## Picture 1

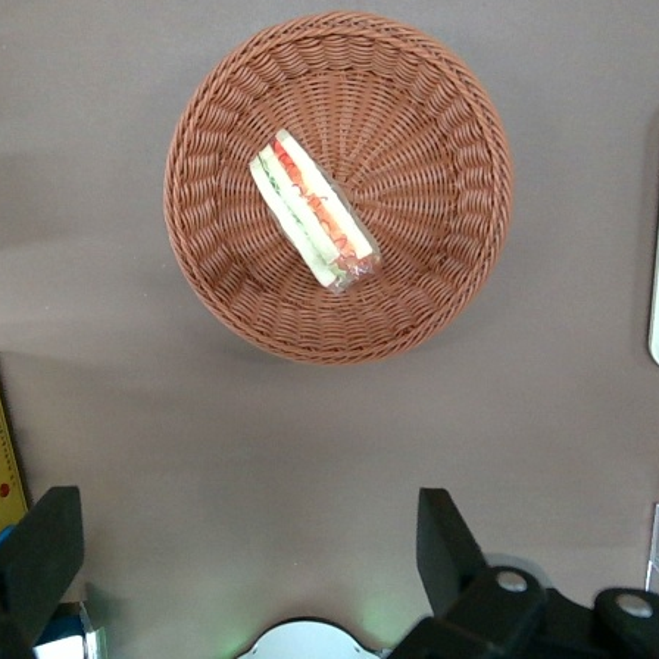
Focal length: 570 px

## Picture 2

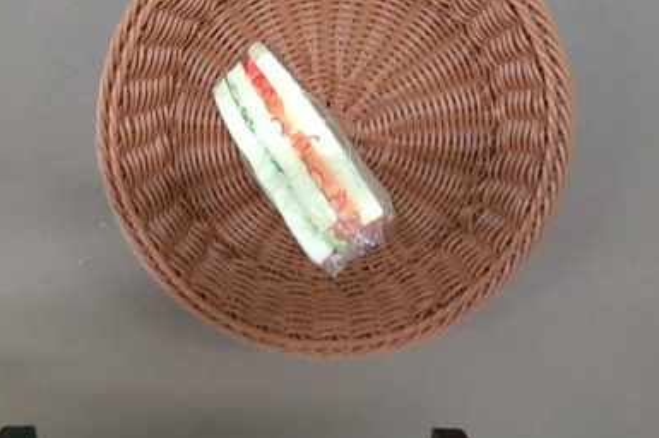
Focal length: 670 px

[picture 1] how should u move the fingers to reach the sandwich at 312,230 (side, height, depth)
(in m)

right 0.026, up 0.069 and forward 0.286

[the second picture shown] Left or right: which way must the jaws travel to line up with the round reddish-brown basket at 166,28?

left

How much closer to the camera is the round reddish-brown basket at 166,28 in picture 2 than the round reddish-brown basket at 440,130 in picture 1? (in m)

0.084

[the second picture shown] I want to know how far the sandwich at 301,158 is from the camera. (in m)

0.367

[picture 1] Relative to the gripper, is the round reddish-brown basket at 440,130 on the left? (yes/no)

No.

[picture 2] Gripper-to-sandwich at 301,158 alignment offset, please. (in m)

right 0.021 and up 0.054

